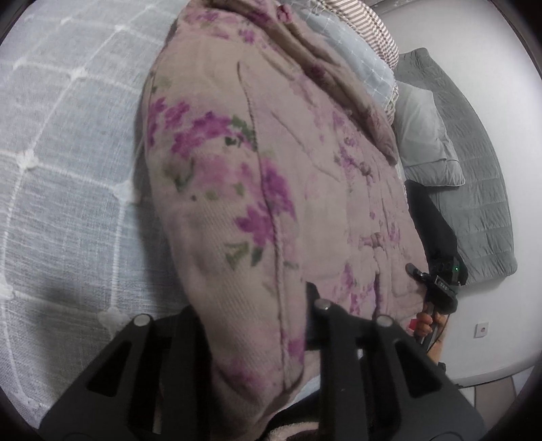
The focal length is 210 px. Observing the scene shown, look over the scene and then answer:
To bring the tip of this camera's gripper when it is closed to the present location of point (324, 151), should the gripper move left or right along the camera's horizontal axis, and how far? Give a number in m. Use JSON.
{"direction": "right", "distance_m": 0.061}

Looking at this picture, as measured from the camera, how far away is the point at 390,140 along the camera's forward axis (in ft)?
1.219

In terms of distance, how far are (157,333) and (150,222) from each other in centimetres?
6.3

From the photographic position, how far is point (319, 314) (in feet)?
0.253

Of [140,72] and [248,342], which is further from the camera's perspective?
[140,72]

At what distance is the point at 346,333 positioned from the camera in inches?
2.45

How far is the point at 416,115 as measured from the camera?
29.99 inches

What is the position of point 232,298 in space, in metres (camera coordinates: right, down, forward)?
(-0.010, 0.028, 0.066)

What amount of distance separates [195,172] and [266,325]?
0.205ft

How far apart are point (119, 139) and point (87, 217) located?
0.048m

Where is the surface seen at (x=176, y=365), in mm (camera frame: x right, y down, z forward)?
(-27, 48, 49)

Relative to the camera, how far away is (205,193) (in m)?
0.076

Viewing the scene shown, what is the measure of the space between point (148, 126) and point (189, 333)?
0.096m

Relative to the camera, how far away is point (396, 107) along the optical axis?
32.08 inches

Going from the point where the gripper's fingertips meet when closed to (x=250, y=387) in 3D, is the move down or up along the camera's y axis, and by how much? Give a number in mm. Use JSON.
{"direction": "down", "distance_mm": 26}

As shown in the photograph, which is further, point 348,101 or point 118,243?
point 348,101

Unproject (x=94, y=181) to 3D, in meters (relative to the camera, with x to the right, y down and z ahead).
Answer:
(-0.091, -0.017, 0.085)

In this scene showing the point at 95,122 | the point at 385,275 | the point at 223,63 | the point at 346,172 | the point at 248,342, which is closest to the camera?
the point at 248,342

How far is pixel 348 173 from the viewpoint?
22.9cm

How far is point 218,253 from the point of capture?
7.0cm

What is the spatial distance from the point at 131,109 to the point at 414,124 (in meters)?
1.140

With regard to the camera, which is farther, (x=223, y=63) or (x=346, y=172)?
(x=346, y=172)

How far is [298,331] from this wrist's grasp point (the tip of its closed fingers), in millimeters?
63

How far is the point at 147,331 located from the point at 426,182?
1.126 metres

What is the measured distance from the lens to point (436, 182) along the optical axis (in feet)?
2.457

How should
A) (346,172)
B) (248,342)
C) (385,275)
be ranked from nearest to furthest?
(248,342), (346,172), (385,275)

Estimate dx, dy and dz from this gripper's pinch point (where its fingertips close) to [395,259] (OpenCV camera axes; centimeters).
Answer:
(22.7, 4.1, 16.8)
